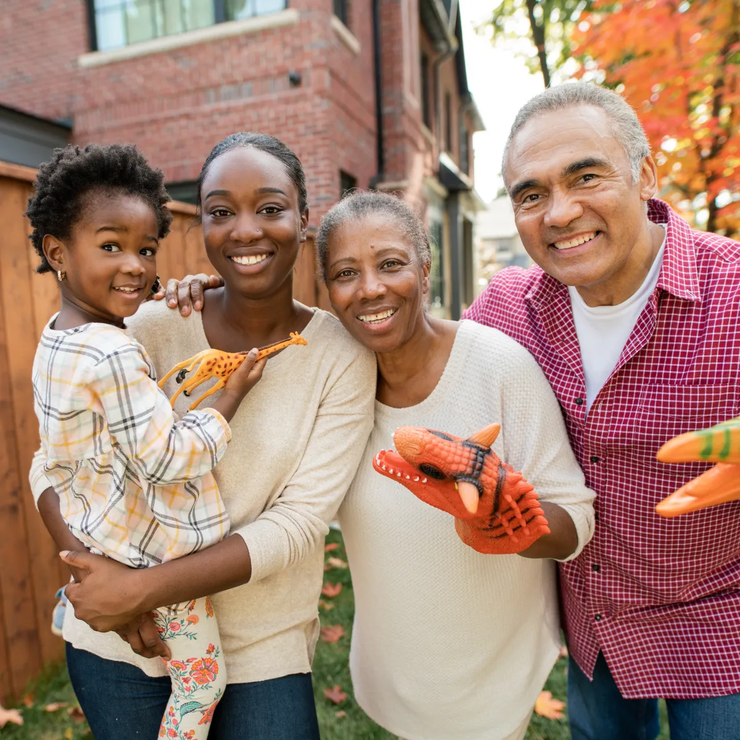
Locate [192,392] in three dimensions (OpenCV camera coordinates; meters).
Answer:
(-0.54, 0.07, 1.85)

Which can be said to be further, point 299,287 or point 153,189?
point 299,287

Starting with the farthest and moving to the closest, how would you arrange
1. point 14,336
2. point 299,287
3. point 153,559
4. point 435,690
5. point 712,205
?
point 299,287
point 712,205
point 14,336
point 435,690
point 153,559

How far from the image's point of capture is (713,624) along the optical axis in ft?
6.09

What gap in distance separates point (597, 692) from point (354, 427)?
1.33 metres

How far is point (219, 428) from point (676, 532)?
141 centimetres

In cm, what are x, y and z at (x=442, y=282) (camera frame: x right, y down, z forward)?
(172, -208, 1437)

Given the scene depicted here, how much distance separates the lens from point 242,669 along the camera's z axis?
178 cm

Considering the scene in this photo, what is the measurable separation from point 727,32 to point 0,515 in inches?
223

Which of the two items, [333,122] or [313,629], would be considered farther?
[333,122]

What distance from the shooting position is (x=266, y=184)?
5.98 ft

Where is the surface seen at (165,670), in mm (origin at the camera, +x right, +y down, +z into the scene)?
(-601, 883, 1775)

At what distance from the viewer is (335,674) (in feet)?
11.2

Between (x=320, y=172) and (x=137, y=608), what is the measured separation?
7.01 metres

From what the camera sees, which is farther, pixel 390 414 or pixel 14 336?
pixel 14 336

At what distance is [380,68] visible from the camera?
973 cm

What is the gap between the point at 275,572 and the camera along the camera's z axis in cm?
177

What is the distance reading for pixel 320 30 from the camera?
295 inches

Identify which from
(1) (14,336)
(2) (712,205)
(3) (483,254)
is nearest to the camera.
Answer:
(1) (14,336)

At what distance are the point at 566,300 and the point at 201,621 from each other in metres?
1.53

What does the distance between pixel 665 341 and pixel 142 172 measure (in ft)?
5.39

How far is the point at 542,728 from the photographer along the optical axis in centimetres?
300

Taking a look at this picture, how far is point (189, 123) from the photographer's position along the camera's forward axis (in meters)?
8.12
